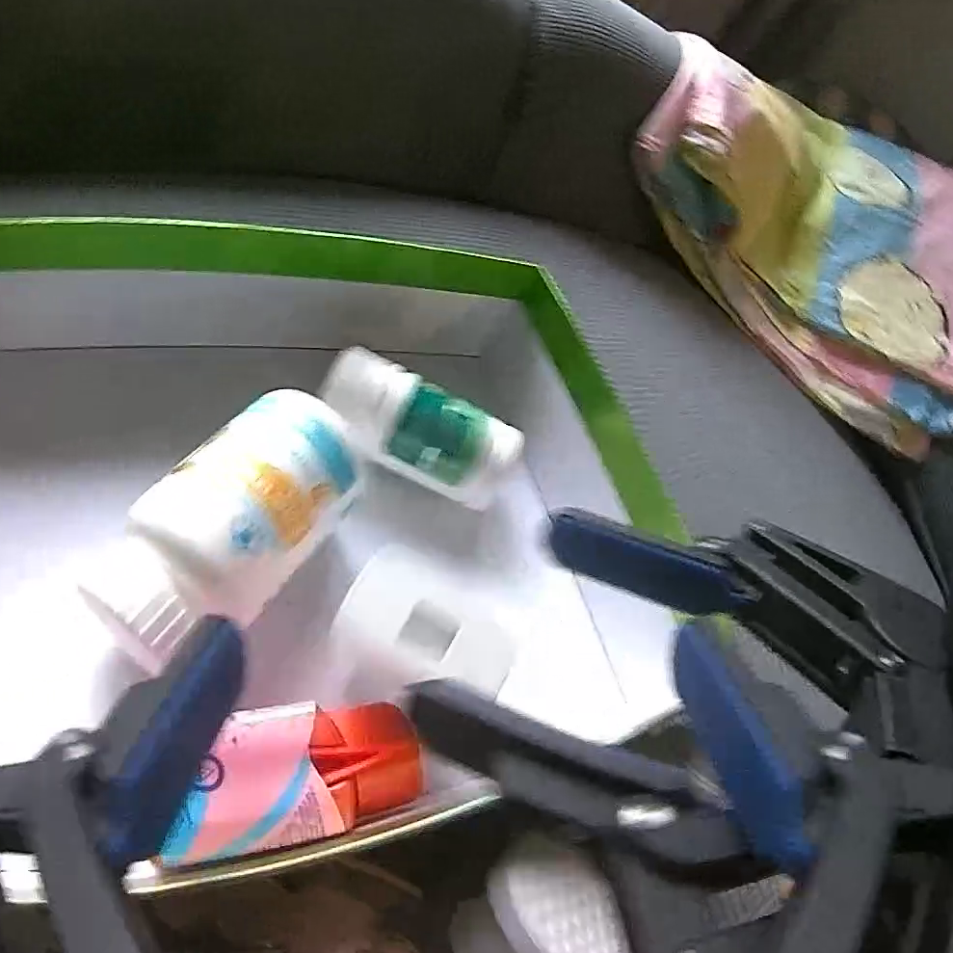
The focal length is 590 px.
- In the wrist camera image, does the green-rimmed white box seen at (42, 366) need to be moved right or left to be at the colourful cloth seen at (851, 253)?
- Right.
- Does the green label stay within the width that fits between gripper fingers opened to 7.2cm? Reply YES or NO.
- YES.
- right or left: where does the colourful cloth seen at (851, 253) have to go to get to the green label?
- Left.
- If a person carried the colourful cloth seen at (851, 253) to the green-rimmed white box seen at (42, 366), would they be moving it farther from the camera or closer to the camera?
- Closer.
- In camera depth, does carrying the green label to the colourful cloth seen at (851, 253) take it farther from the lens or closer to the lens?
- Farther.
